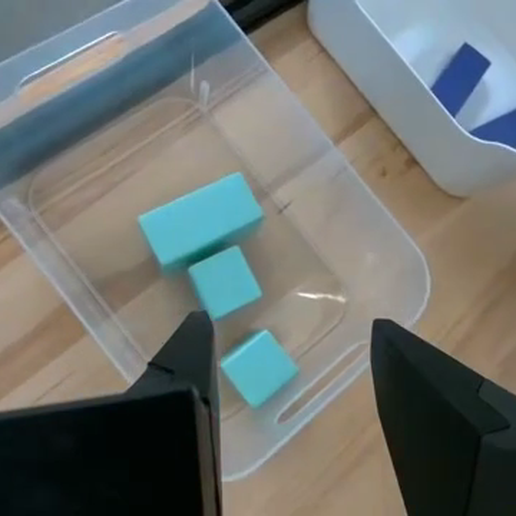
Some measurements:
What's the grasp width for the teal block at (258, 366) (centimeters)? 3 cm wide.
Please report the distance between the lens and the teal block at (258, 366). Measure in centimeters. Around 24 cm.
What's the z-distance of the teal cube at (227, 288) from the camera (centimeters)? Close to 24 cm.
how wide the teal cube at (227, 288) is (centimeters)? Roughly 3 cm.
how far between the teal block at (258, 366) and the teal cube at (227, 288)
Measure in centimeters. I'd say 4 cm.
